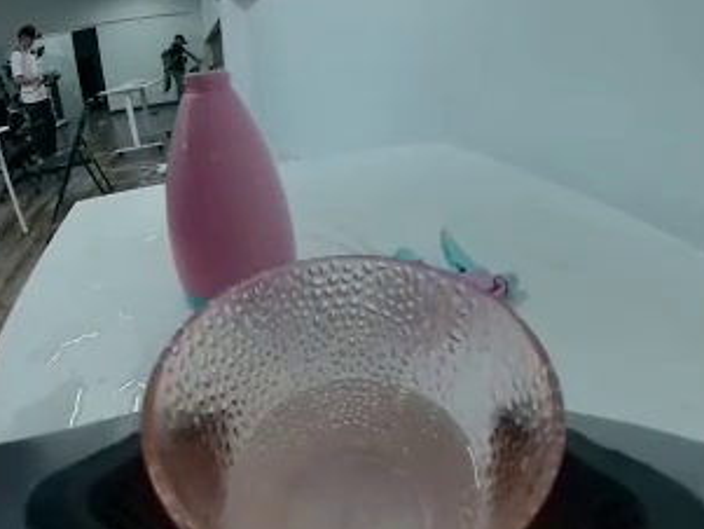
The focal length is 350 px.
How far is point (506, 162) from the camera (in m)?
0.588
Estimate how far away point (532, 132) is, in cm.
52.6
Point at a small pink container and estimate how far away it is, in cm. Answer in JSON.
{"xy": [230, 225], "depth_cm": 19.5}
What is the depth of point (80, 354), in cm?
19.4
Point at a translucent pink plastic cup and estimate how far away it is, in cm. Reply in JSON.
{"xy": [354, 427], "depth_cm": 10.1}
